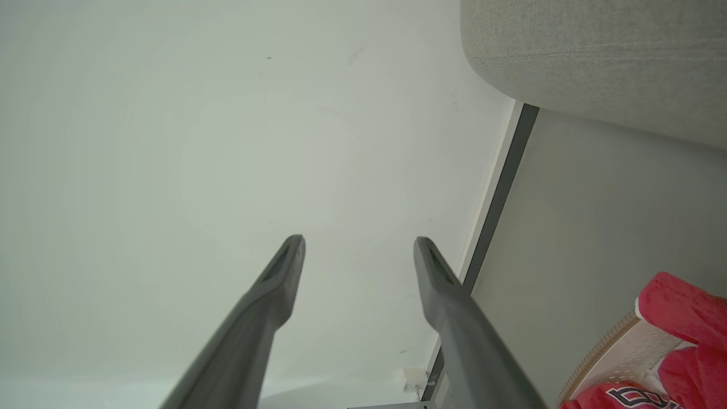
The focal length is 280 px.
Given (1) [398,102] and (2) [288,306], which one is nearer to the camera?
(2) [288,306]

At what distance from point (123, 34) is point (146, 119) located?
0.481 ft

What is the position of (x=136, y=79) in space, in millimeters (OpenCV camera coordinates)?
(-419, -275, 502)

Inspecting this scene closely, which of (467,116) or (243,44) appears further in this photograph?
(467,116)

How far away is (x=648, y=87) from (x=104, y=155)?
0.82m

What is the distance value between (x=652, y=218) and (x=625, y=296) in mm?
132

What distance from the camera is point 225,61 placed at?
1.663ft

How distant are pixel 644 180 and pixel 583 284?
0.685 ft

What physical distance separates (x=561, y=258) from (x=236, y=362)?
0.67 meters

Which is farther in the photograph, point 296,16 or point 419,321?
point 419,321

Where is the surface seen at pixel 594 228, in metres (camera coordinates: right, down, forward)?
(0.425, 0.004, 0.490)

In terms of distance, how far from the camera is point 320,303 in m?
0.84

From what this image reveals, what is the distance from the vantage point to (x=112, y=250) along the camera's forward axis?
2.188 ft

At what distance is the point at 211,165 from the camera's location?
0.60 m

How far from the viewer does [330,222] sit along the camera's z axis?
27.68 inches

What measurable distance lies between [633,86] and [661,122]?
0.04 meters

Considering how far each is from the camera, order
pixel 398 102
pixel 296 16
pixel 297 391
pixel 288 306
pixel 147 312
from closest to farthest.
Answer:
pixel 288 306
pixel 296 16
pixel 398 102
pixel 147 312
pixel 297 391

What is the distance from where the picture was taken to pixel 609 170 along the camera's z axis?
0.46 metres

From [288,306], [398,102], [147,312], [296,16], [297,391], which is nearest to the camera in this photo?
[288,306]

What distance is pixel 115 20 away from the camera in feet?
1.48

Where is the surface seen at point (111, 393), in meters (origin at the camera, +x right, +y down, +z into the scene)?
(-0.885, 0.591, 0.935)

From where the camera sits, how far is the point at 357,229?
28.43 inches

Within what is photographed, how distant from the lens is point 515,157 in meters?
0.66
